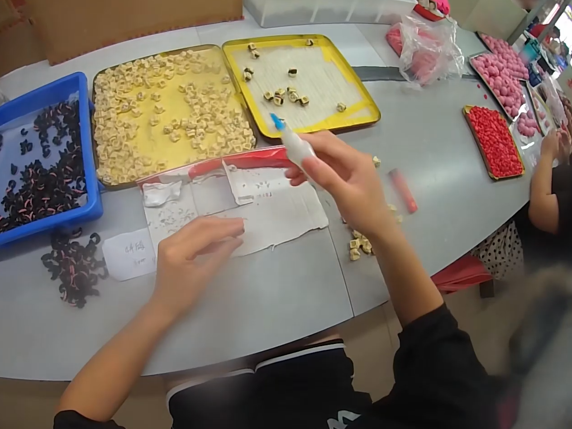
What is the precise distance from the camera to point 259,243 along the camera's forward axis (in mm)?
364

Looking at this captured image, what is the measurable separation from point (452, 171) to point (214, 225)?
0.483m

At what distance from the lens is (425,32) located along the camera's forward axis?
0.525 m

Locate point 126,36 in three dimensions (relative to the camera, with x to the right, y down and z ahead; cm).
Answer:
(-29.4, -35.1, 39.4)

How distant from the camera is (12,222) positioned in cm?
24.8

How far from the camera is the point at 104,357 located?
238mm

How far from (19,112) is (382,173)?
2.085 ft

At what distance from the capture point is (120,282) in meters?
0.303

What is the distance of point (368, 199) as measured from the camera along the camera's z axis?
0.263 m

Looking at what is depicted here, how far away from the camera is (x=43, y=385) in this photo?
22.8cm

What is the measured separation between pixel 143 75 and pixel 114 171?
0.598 ft

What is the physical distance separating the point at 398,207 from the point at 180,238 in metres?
0.333

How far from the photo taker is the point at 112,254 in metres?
0.302

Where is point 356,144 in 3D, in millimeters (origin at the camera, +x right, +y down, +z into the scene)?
(126, -118, 462)

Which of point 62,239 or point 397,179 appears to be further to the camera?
point 397,179

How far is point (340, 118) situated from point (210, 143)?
225 mm

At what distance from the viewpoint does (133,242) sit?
1.050 ft

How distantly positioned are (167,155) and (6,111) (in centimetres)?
32.6

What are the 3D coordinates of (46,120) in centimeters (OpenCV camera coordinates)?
(-38.5, -15.3, 31.0)
